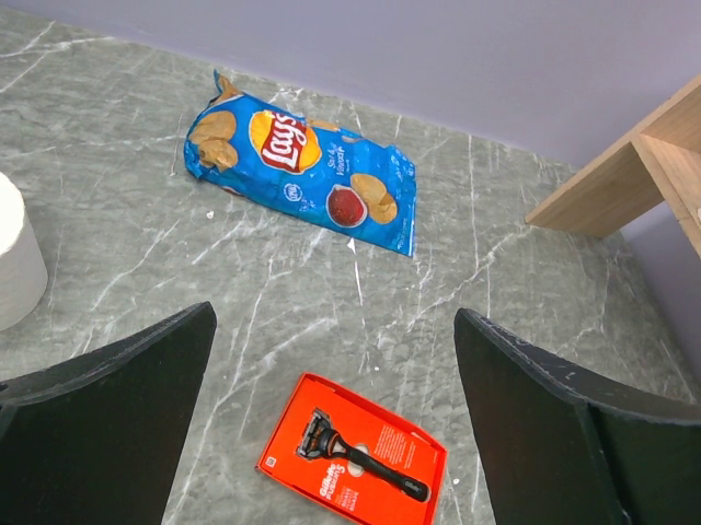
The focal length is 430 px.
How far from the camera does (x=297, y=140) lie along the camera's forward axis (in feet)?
1.789

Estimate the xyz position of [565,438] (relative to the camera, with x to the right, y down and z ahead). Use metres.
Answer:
(0.037, 0.030, 0.073)

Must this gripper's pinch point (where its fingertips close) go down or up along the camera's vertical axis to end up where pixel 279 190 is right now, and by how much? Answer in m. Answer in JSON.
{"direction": "up", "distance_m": 0.107}

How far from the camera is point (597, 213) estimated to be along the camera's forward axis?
724 millimetres

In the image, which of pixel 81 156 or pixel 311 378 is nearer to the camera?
pixel 311 378

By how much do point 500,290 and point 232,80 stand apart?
0.493m

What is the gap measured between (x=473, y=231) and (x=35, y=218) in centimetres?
55.7

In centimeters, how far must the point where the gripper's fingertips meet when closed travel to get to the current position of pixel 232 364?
30.0

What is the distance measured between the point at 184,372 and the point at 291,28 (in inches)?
23.57

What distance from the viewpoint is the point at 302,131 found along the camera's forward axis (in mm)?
558

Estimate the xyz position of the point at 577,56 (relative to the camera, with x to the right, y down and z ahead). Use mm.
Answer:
(369, -338, 685)

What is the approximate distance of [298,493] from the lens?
0.383 meters

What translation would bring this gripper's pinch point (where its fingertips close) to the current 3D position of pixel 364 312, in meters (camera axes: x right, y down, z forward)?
(0.024, 0.038, 0.359)

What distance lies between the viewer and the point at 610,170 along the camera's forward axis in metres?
0.619

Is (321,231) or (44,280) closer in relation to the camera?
(44,280)

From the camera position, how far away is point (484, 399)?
0.115 metres

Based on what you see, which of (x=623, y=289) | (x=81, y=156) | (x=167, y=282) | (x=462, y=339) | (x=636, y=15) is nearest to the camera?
(x=462, y=339)

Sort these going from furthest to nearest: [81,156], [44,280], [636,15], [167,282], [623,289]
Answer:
[623,289] → [636,15] → [81,156] → [167,282] → [44,280]

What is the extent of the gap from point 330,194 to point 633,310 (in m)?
0.570

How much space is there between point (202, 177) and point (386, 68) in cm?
35.1

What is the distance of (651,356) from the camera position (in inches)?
26.91

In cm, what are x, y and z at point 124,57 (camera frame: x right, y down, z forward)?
(-29.6, -27.5, 55.9)

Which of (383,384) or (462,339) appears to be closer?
(462,339)

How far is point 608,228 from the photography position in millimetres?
769

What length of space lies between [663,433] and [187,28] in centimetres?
68.3

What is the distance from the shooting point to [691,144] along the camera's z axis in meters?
0.593

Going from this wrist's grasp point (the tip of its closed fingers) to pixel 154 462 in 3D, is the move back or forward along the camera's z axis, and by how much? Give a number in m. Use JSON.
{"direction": "back", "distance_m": 0.043}
